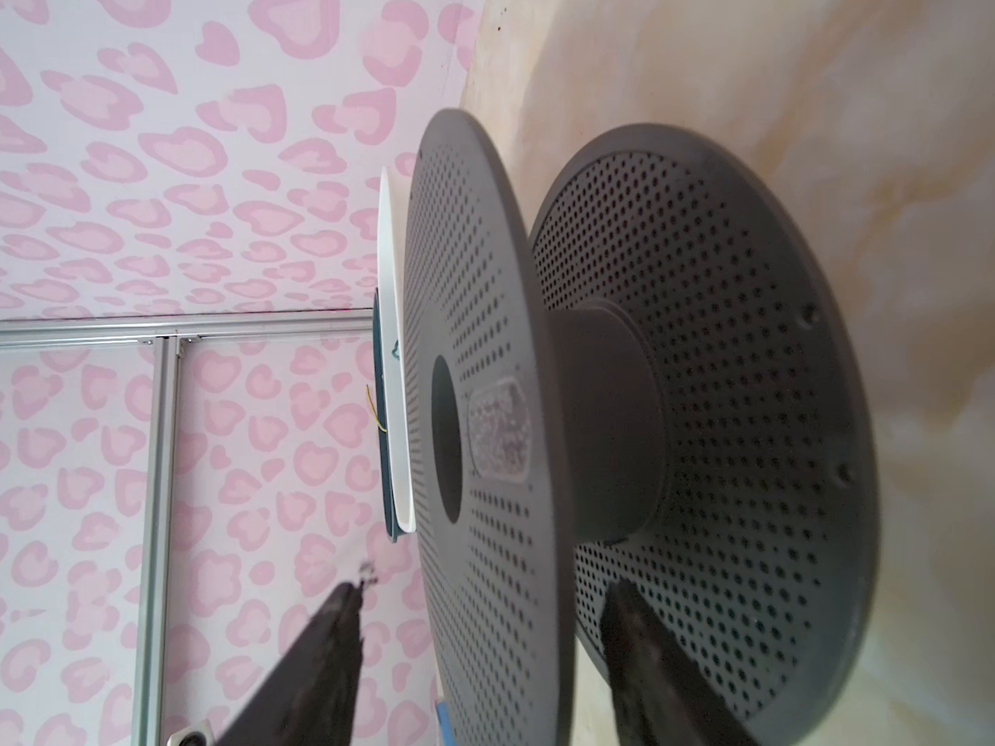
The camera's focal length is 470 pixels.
Query: In the camera image, which side of the dark grey perforated spool @ 666,236, right or left, is the one nearer the gripper?
A) left
B) right
Result: A
Query: If the frame stays fixed, which way must the picture move to put the grey perforated reel @ 694,427 in the centre, right or left?
A) right
B) left
Result: B
